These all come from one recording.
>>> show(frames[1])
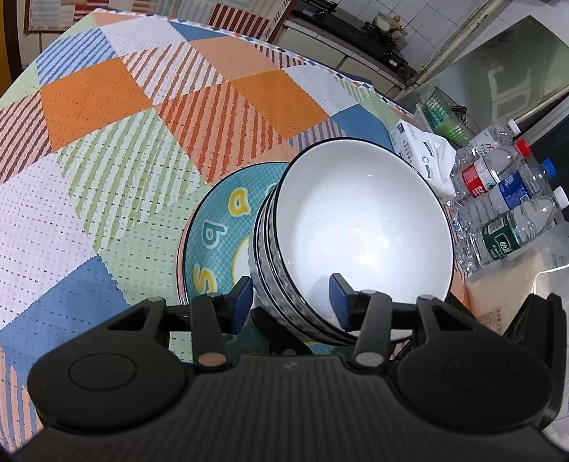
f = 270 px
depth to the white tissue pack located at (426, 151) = 15.1 in.
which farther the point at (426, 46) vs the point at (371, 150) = The point at (426, 46).
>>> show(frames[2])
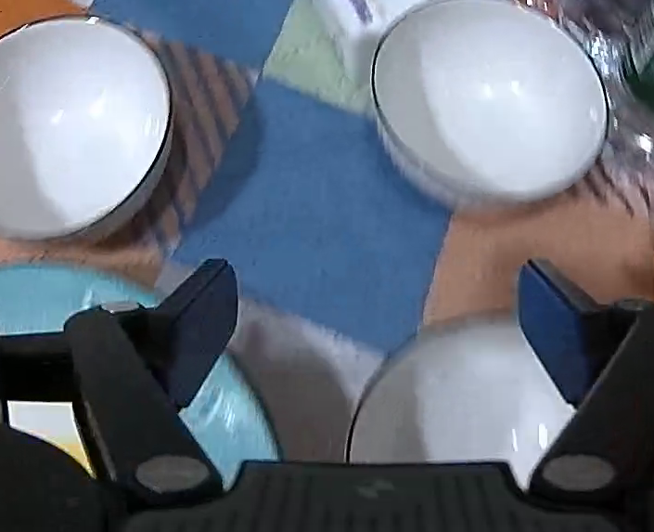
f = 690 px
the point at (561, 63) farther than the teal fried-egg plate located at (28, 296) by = 2.0 in.
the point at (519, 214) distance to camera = 14.2 in.
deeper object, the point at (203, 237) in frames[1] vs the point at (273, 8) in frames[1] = The point at (273, 8) in frames[1].
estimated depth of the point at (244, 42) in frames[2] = 15.3 in.
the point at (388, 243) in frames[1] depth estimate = 7.3 in.
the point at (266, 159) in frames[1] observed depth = 11.7 in.
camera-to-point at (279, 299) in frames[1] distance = 5.6 in.
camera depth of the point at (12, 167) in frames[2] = 13.1 in.
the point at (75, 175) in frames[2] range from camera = 13.6 in.
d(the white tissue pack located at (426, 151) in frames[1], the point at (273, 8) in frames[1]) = 38.3 in.
